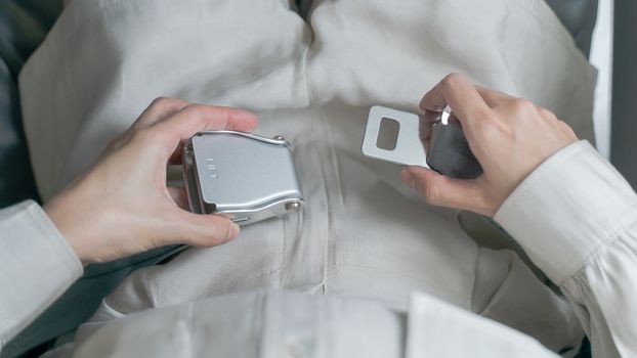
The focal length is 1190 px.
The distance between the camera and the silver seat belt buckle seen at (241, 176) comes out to 71.8 cm.
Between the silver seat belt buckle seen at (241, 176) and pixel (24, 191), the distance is 22.0 cm.
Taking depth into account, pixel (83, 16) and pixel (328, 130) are 18.6 cm apart.
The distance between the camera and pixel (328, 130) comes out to 76.4 cm.
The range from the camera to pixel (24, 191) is 86.2 cm.
